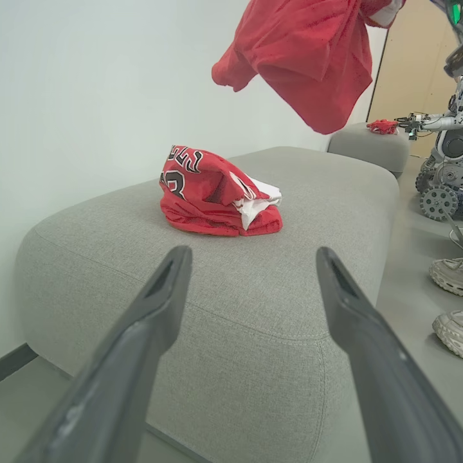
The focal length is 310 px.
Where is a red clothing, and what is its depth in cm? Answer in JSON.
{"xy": [207, 187], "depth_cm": 45.6}
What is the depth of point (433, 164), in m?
1.812
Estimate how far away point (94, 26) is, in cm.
52.9
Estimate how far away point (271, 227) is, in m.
0.496
